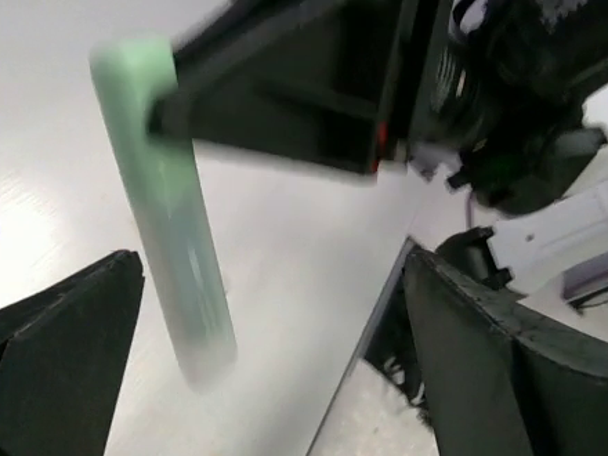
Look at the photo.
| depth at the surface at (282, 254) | 576 mm. |
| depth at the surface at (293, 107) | 181 mm. |
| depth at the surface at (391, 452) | 531 mm. |
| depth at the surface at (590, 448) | 60 mm. |
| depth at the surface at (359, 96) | 191 mm. |
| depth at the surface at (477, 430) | 95 mm. |
